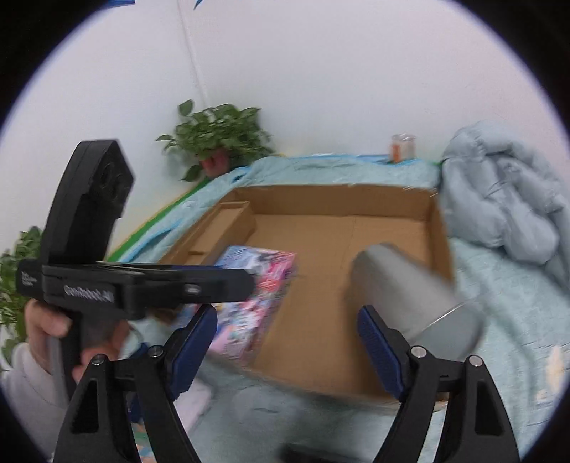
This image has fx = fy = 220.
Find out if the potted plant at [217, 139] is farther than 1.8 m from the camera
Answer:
No.
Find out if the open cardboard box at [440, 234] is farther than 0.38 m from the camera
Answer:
No.
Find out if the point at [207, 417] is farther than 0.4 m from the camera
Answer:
No.
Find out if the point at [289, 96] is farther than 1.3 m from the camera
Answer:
No.
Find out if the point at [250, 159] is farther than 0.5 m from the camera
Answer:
Yes.
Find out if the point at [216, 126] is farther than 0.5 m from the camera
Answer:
Yes.
